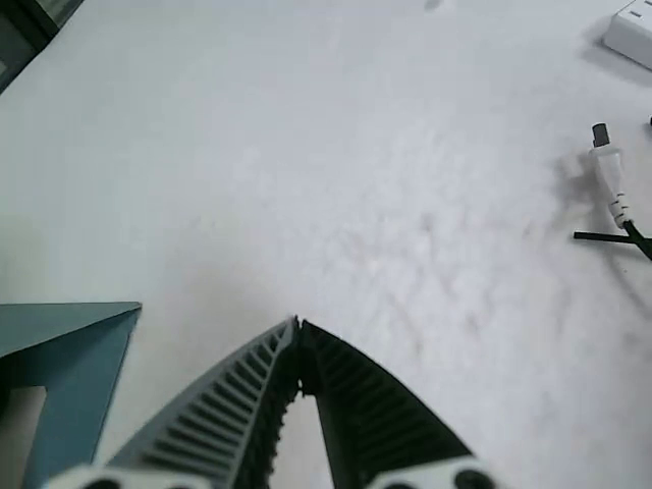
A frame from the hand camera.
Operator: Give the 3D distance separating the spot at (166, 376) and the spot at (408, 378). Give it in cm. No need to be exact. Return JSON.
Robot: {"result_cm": 11}
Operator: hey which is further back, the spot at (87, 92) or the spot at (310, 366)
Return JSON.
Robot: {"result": "spot at (87, 92)"}
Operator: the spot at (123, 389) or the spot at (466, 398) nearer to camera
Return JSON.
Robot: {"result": "spot at (466, 398)"}
